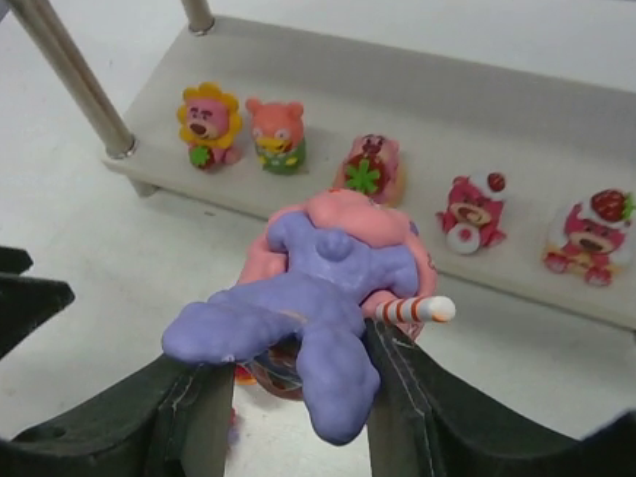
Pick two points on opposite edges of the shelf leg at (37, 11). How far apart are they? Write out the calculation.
Real size ~ 2.3 cm
Edge pixels: (21, 22), (50, 3)
Apparent size = sqrt((50 - 21)**2 + (22 - 3)**2) = 35 px
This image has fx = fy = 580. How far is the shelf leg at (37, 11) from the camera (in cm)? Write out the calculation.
Depth = focal length * real size / apparent size = 580 * 2.3 / 35 = 38.1 cm
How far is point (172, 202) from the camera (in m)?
0.557
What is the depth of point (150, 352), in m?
0.485
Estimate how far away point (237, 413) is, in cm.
45.0
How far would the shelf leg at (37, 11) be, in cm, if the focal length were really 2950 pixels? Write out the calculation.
Depth = focal length * real size / apparent size = 2950 * 2.3 / 35 = 193.9 cm
